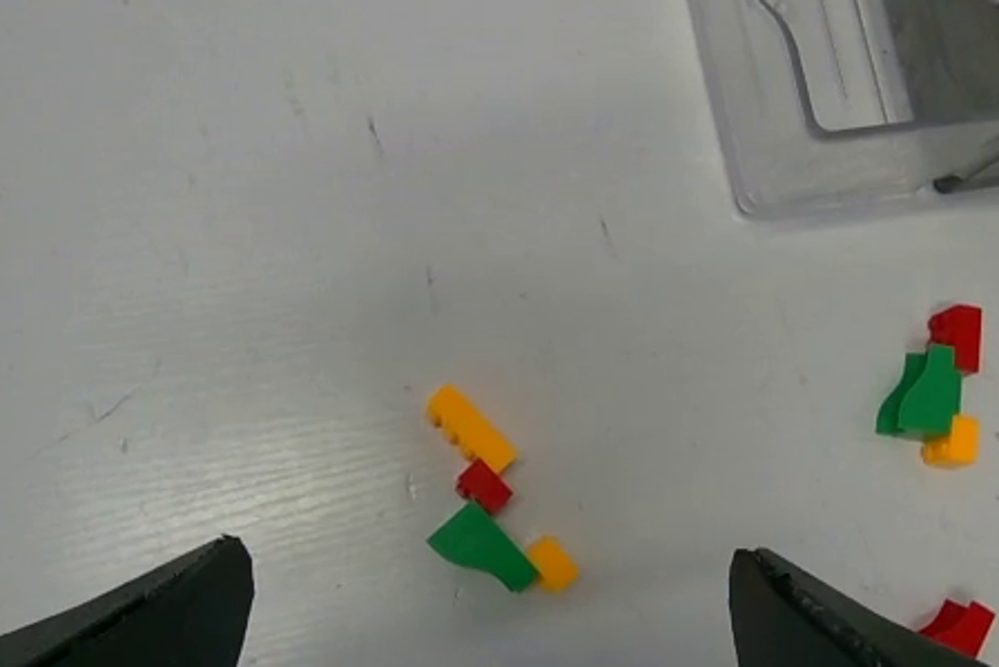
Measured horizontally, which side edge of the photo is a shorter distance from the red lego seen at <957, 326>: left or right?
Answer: Right
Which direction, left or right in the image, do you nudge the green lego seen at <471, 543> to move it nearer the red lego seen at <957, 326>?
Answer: Right
